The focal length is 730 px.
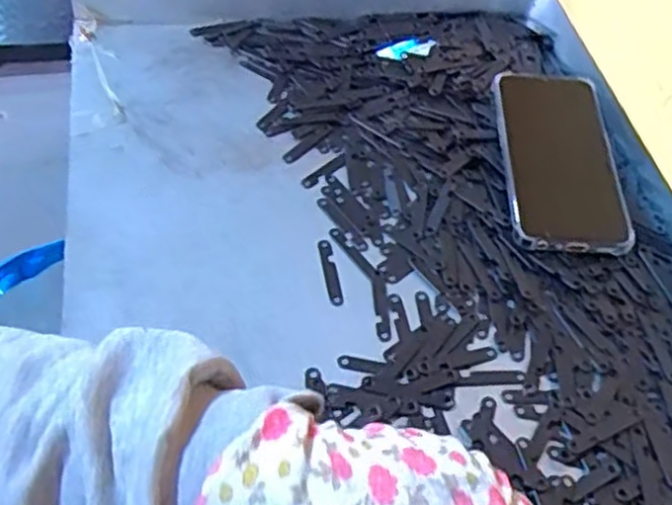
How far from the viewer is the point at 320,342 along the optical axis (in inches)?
16.56

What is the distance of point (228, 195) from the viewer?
48.9 cm

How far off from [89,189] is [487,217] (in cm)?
26.4

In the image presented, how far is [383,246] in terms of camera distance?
47.8 cm

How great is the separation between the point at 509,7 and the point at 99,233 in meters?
0.418

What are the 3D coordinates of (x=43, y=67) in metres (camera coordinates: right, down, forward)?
(-0.678, -0.428, 1.710)

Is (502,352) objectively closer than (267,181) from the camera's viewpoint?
Yes

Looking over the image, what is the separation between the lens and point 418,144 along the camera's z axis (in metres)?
0.543

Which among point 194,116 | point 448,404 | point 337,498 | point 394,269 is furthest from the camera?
point 194,116

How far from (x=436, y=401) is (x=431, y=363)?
2.4 cm

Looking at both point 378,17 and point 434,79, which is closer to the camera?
point 434,79

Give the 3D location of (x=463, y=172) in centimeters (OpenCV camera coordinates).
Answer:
(9.0, -5.6, 51.8)

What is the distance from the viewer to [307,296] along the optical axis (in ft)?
1.455

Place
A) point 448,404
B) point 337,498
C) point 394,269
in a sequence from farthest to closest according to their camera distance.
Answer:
1. point 394,269
2. point 448,404
3. point 337,498

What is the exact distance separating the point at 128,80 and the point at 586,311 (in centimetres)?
36.7

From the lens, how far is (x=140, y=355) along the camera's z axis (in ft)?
1.029

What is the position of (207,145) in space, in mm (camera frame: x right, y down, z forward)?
(-92, -76, 523)

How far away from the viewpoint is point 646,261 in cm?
48.1

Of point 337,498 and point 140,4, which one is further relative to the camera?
point 140,4

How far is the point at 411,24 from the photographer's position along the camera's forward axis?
0.638 m

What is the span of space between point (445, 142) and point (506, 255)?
11.0 centimetres

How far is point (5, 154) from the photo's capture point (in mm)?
1665

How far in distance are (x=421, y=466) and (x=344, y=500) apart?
0.036m
